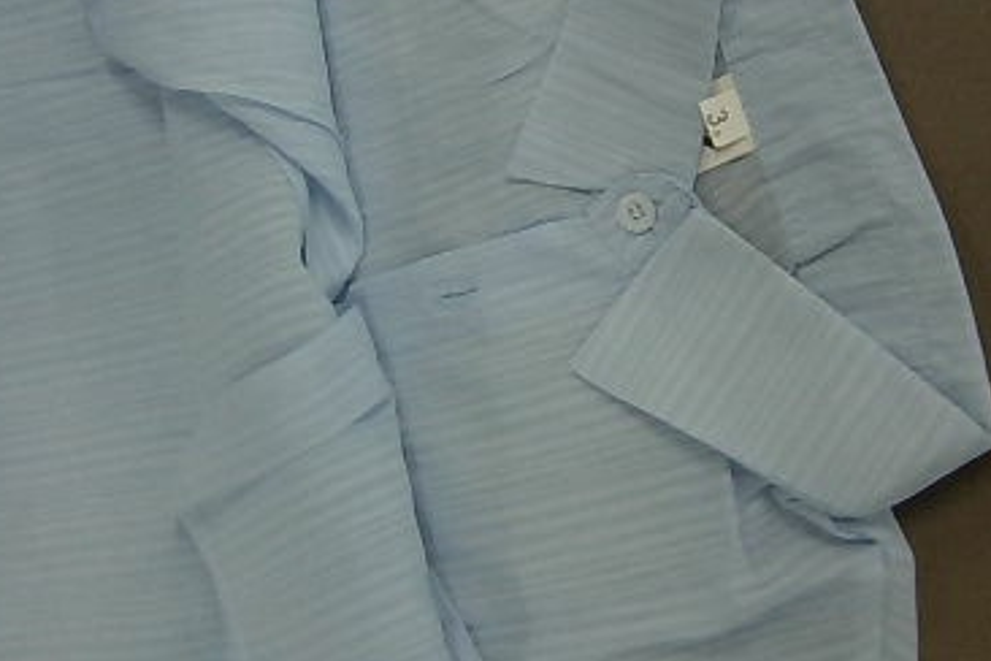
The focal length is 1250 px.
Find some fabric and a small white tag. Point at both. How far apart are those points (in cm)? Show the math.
Fabric: at (369, 451), depth ~ 39.1 cm
Small white tag: at (727, 117), depth ~ 37.5 cm
Offset across the image ~ 15.0 cm
Depth offset = 39.1 - 37.5 = 1.6 cm
Total distance = sqrt(offset across the image**2 + depth offset**2) = sqrt(15.0**2 + 1.6**2) = 15.1 cm
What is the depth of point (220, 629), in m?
0.414
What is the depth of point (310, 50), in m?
0.423
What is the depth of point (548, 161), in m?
0.396
